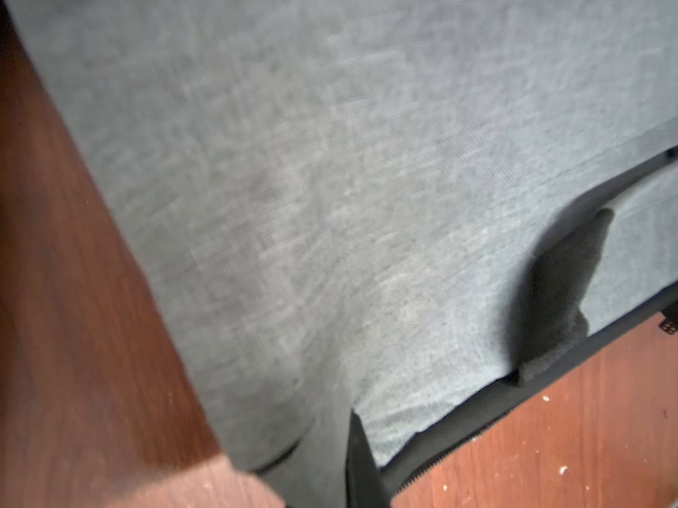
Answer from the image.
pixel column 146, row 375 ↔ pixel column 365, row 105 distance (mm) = 104
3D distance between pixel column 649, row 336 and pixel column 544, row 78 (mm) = 225
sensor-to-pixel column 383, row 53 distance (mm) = 78
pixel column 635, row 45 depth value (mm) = 112
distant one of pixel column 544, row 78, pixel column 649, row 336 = pixel column 649, row 336
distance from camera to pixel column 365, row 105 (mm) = 79
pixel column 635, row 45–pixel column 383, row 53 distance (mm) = 112
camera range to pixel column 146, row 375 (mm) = 93
